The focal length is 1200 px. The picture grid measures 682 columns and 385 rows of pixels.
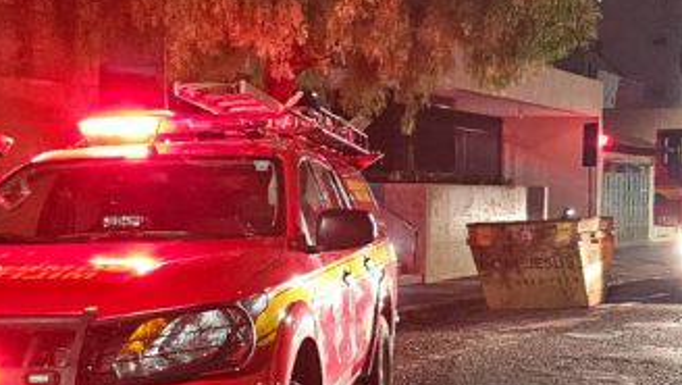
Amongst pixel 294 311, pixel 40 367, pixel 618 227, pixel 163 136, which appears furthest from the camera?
pixel 618 227

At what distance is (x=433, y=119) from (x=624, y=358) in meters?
17.5

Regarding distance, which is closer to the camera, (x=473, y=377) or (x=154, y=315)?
(x=154, y=315)

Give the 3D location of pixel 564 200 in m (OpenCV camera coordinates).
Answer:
(6.38, 0.24, 34.06)

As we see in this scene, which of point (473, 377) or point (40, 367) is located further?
point (473, 377)

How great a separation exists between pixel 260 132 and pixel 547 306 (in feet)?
35.4

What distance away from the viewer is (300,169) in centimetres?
600

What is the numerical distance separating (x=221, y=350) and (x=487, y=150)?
27740mm

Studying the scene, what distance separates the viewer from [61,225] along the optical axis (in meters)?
6.18

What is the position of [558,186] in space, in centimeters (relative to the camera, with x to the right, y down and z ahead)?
(614, -17, 3375)

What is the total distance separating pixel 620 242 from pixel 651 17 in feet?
115

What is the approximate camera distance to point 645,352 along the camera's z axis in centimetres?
1155

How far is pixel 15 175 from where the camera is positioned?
5822 mm

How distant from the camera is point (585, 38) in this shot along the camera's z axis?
14323 mm

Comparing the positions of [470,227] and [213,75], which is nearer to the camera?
[213,75]

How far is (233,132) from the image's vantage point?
6.63 meters

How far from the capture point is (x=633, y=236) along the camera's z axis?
40.2 m

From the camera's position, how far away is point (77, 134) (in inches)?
263

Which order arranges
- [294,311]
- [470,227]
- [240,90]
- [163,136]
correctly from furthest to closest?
[470,227], [240,90], [163,136], [294,311]

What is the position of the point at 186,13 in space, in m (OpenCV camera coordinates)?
(-1.41, -1.63, 11.10)

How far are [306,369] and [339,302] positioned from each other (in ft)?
2.78

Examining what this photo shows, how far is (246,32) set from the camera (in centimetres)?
1158

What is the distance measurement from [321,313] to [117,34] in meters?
7.07
